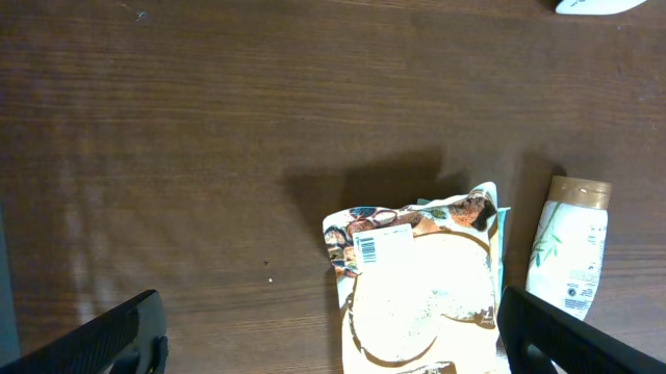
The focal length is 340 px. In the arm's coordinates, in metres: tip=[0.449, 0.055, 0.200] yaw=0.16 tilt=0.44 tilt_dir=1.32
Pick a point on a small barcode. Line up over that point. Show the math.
Small barcode: at (366, 243)
Going straight down, the gripper lands at: (288, 213)
Error right in the picture ≈ 0.061 m
Error up in the picture ≈ -0.021 m
Picture right, in the arm's axes = (cos(yaw), sin(yaw)) = (cos(0.16), sin(0.16)) = (0.987, 0.159)
Picture up, in the arm's axes = (-sin(yaw), cos(yaw)) = (-0.159, 0.987)
Move = error right × picture right + error up × picture up = 0.061 × (0.987, 0.159) + (-0.021) × (-0.159, 0.987) = (0.064, -0.011) m
New position = tip + move = (0.449, 0.055) + (0.064, -0.011) = (0.513, 0.044) m
Length of the move = √(0.064² + (-0.011)²) = 0.065 m
Lined up already (within 0.02 m)? 0.065 ≥ 0.02, so no
